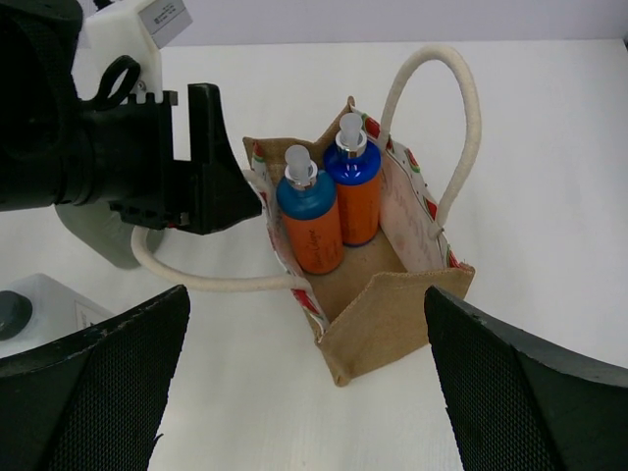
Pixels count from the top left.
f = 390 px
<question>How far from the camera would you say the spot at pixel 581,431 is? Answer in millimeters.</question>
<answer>63 millimeters</answer>
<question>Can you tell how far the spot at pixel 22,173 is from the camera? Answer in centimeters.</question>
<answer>19.1 centimeters</answer>
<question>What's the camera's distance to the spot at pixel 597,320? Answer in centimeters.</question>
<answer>39.7 centimeters</answer>
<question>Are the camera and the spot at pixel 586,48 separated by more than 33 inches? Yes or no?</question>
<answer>no</answer>
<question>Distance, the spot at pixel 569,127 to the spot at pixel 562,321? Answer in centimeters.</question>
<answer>28.5 centimeters</answer>
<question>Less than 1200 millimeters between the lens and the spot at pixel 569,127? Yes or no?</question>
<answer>yes</answer>
